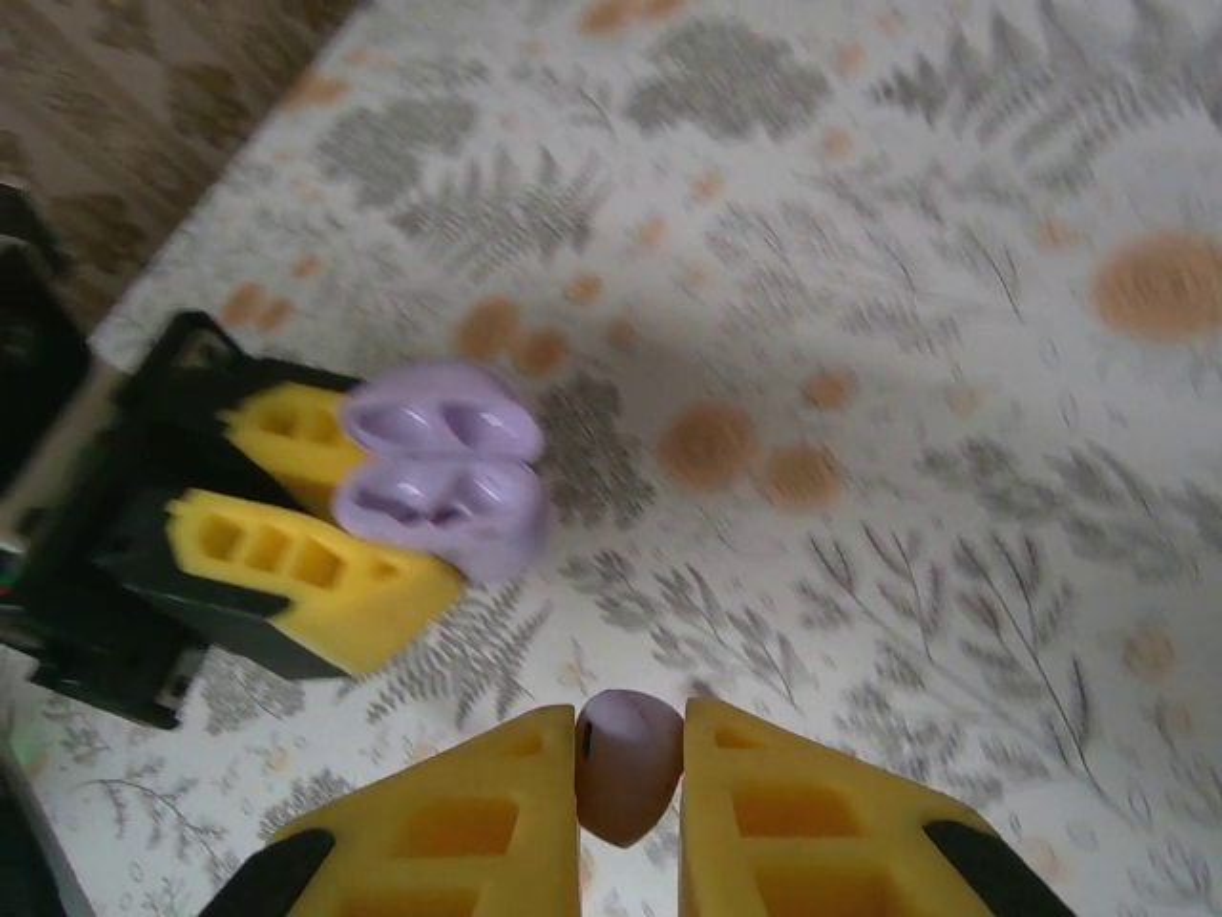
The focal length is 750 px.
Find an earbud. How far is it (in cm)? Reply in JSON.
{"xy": [631, 734], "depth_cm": 8.7}
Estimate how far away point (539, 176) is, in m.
0.426
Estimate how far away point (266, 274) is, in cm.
50.0
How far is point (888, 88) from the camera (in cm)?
34.9
